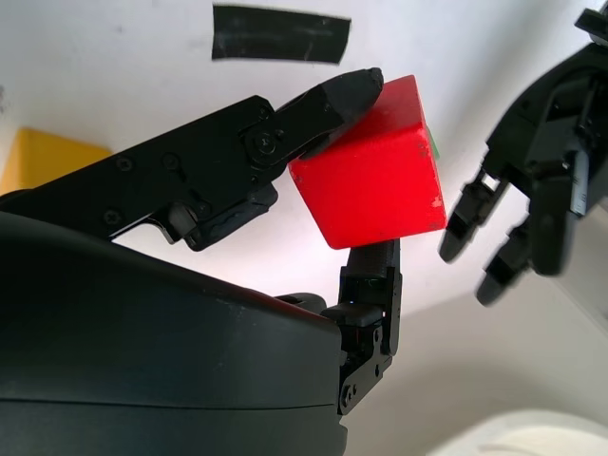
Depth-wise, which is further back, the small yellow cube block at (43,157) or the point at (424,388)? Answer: point at (424,388)
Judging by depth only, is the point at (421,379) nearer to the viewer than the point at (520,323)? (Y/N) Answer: Y
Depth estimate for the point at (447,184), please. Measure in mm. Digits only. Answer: 446
